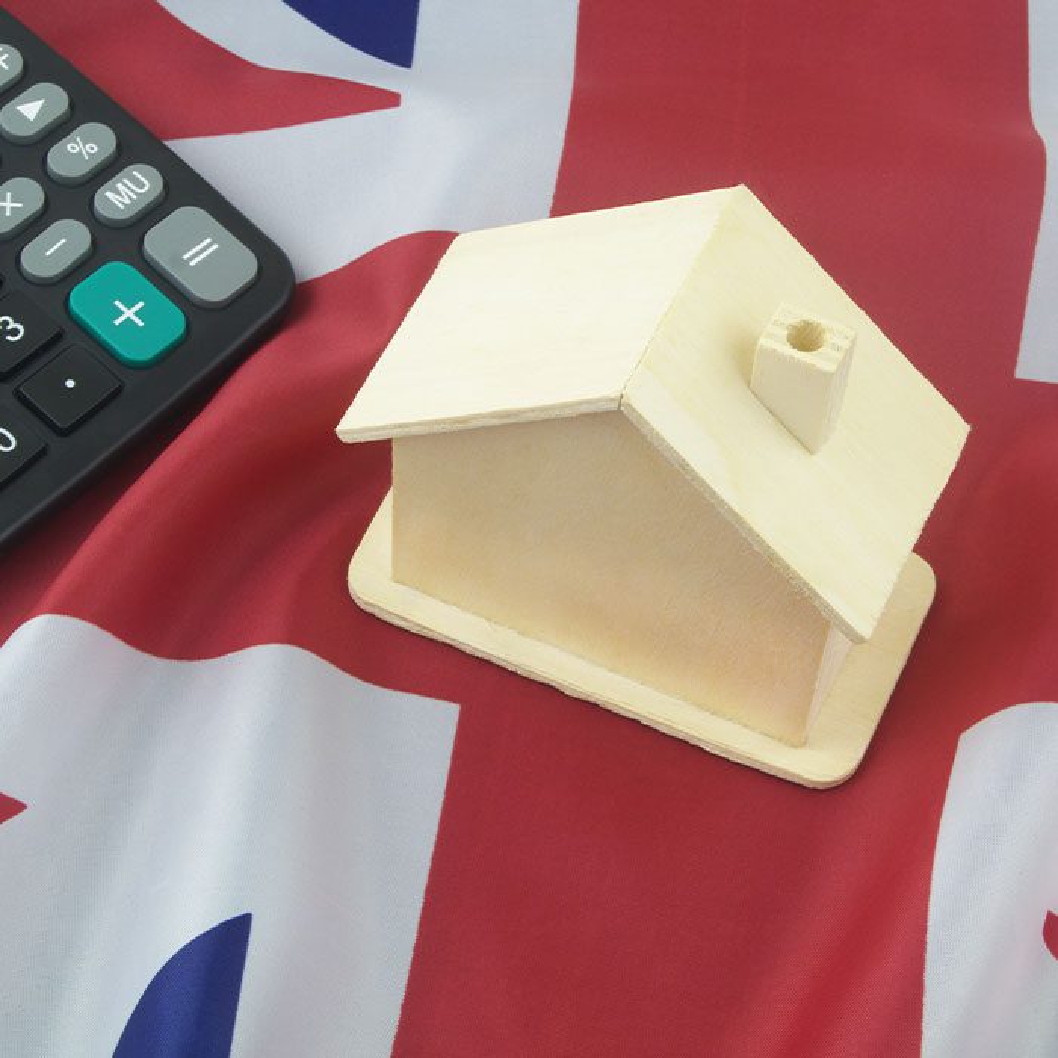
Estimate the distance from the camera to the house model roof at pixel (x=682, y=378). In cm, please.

~36.1cm.

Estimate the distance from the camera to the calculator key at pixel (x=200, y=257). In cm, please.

~42.6cm.

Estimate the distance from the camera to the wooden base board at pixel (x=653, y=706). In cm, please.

~39.7cm.

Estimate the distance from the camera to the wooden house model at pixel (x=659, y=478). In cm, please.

~36.7cm.

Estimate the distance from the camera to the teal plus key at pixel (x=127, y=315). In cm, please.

~41.7cm.

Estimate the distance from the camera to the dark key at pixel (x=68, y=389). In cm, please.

~41.0cm.

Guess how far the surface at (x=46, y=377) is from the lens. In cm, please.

~40.9cm.

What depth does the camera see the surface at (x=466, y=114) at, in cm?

~46.2cm.

